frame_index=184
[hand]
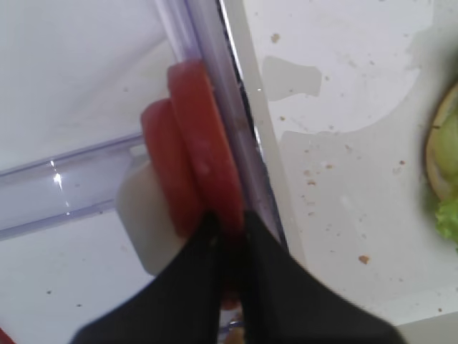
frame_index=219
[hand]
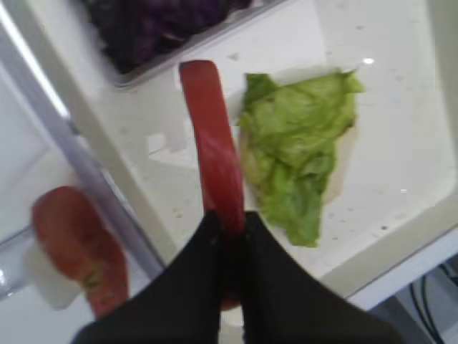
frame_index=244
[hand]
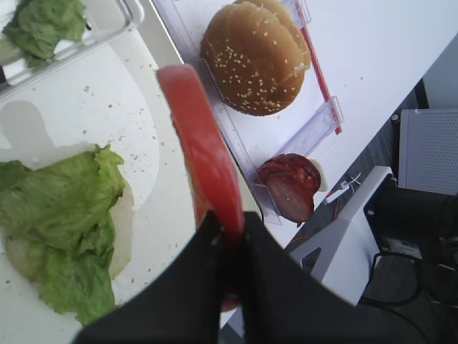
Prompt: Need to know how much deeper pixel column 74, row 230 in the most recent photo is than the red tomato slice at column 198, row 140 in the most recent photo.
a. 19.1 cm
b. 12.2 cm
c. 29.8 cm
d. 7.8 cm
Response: b.

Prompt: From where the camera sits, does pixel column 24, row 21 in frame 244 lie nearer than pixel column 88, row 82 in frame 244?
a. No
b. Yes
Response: b.

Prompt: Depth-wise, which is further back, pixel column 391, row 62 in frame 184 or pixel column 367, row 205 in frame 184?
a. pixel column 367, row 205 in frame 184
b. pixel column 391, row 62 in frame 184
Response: a.

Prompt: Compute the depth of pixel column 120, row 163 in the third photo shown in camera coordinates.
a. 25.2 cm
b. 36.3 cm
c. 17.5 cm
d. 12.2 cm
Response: a.

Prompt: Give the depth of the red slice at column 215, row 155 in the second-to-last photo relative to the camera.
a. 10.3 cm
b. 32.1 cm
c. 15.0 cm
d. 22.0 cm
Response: a.

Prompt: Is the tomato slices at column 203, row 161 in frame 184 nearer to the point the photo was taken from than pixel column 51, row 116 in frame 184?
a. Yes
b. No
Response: a.

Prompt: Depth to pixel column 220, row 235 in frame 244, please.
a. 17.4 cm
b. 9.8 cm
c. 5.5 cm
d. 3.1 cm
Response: b.

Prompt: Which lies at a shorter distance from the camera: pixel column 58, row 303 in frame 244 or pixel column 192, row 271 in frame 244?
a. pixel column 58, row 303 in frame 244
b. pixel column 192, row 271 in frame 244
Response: b.

